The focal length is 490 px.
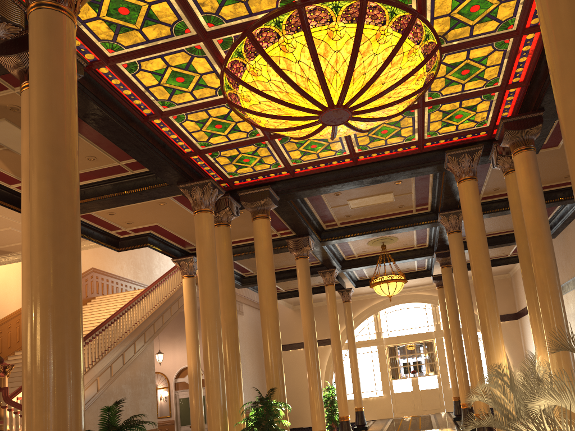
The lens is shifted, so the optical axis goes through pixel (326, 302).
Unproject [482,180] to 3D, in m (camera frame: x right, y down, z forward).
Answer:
(3.56, -2.80, 11.24)

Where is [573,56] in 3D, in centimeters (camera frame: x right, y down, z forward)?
(156, -157, 312)

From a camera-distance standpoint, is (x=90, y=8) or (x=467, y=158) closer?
(x=90, y=8)

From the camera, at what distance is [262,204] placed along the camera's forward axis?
9.44 metres

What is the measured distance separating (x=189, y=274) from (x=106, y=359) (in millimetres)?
3025

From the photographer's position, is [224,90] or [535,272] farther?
[535,272]

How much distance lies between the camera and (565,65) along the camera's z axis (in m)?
3.15

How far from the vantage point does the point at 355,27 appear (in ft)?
17.9

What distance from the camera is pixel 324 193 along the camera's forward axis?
33.0ft

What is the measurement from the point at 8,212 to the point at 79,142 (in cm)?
380

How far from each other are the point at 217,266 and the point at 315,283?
1093cm

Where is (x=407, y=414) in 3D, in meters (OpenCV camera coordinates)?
(4.11, 5.51, 24.00)

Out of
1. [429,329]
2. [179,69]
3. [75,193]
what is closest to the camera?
[75,193]

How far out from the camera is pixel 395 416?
2411 centimetres

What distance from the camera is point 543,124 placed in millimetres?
8233

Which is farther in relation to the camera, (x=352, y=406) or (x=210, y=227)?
(x=352, y=406)

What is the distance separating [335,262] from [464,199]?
7.49 meters

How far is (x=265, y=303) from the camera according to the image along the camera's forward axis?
916 cm

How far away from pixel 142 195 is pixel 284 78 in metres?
4.34

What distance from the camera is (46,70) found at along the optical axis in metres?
3.89

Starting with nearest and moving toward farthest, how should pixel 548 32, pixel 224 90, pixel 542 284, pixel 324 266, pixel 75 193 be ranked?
pixel 548 32
pixel 75 193
pixel 224 90
pixel 542 284
pixel 324 266

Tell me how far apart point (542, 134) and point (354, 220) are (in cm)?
537

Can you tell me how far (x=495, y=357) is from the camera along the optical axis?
8.26m
